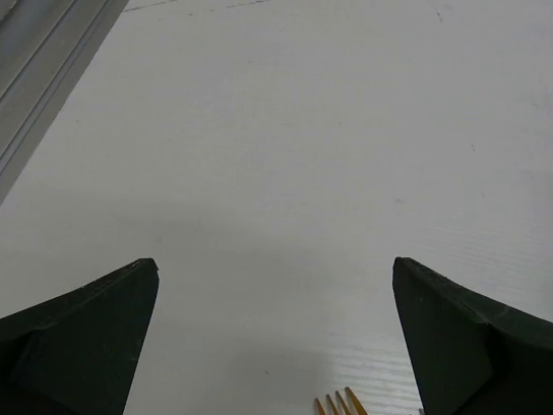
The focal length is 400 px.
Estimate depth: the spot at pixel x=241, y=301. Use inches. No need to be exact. About 9 in
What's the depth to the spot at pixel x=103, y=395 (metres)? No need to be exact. About 0.11 m
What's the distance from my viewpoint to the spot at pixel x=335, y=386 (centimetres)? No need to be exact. About 19 cm
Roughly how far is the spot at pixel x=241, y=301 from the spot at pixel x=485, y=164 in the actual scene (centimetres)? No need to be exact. About 20 cm
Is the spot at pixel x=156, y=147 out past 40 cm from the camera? No
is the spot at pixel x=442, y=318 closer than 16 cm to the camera Yes
